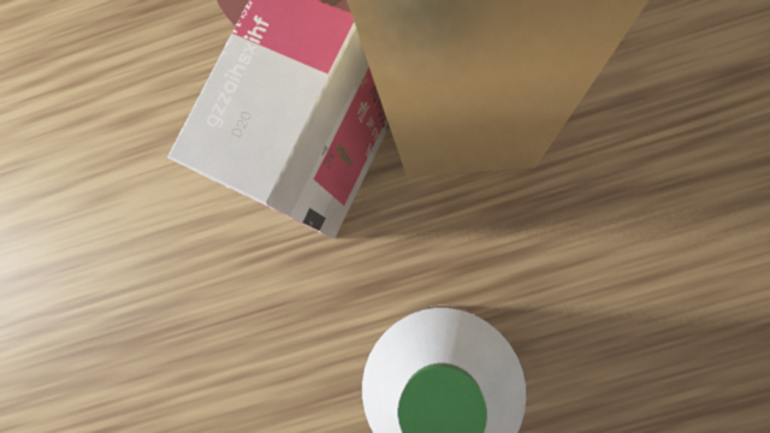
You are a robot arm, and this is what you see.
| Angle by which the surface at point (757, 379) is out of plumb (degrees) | 90 |
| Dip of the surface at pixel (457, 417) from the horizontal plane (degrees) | 0 |
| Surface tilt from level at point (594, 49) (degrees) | 90 |
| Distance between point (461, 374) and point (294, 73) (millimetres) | 132 |
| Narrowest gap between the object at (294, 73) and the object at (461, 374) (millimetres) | 66 |
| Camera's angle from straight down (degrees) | 10 |
